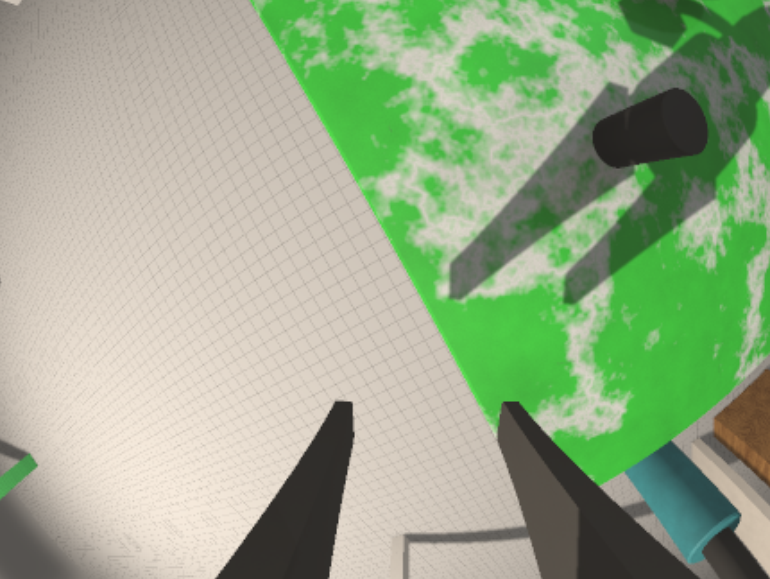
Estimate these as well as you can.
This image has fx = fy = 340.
1. Is the cylinder near (x=652, y=131) on the gripper's right or left side? Return JSON.
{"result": "right"}
2. which way to nudge the arm for the spot at pixel (x=545, y=52), left or right
Return JSON.
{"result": "right"}
3. Is the gripper more to the left than the spot at pixel (x=453, y=126) is? Return JSON.
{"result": true}
4. How far ahead of the fingertips, along the gripper's axis, is the spot at pixel (x=545, y=52) (cm)? Return JSON.
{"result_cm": 5.2}
5. How far in the gripper's pointing direction does the spot at pixel (x=453, y=126) lie beyond the fingertips (cm)? Return JSON.
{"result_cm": 5.5}
6. In this picture, how far from the camera is the cylinder near (x=652, y=131) (cm)? Return JSON.
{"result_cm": 10.2}
